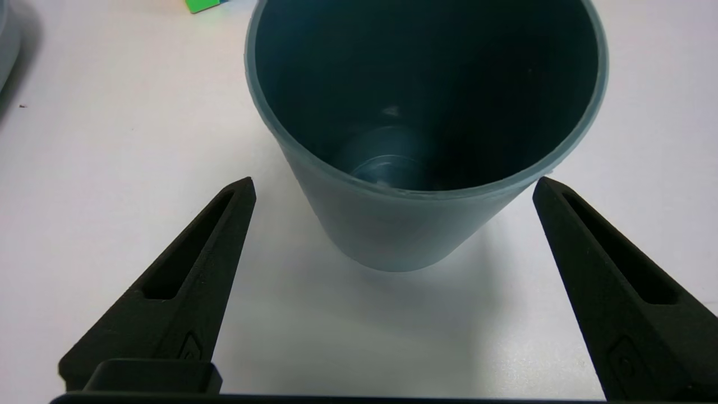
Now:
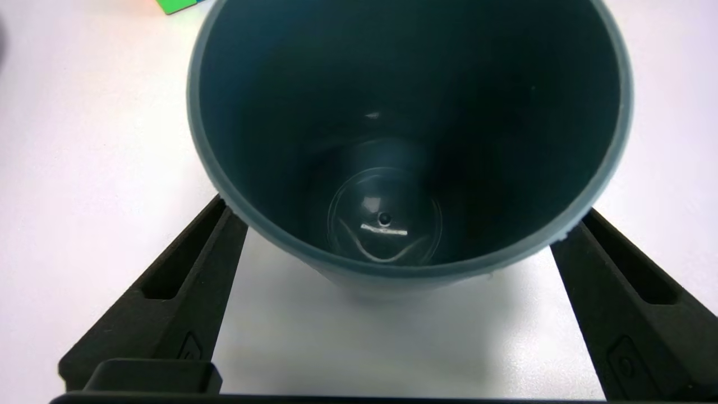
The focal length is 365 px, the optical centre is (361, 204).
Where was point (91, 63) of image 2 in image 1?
[120, 55]
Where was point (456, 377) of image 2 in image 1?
[447, 368]
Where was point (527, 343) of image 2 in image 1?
[516, 339]
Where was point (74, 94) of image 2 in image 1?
[102, 82]
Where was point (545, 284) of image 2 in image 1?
[536, 285]
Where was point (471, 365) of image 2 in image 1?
[462, 356]
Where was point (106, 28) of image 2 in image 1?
[136, 23]
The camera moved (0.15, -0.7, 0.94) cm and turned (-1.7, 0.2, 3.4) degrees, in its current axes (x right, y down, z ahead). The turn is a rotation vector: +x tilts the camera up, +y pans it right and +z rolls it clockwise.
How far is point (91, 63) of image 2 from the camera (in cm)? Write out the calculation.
Match in image 1: (120, 55)
Lens distortion: small
Corrected for the turn = (120, 55) rotated by (1.7, -0.2, -3.4) degrees = (106, 57)
Disparity in x = 106 - 91 = 15 px
Pixels from centre = 106 - 361 = -255 px
Depth = (focal length × move right - pixels from centre × move ahead) / disparity = (365 × 0.15 - (-255) × 0.94) / 15 = (54.75 - (-239.7)) / 15 = 294.45 / 15 = 19.6 cm
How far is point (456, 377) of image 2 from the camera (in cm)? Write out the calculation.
Match in image 1: (447, 368)
Lens distortion: small
Corrected for the turn = (447, 368) rotated by (1.7, -0.2, -3.4) degrees = (454, 350)
Disparity in y = 350 - 377 = -27 px
Pixels from centre = 350 - 204 = 146 px
Depth = (focal length × move down - pixels from centre × move ahead) / disparity = (365 × (-0.7) - 146 × 0.94) / (-27) = (-255.5 - 137.24) / (-27) = -392.74 / (-27) = 14.5 cm
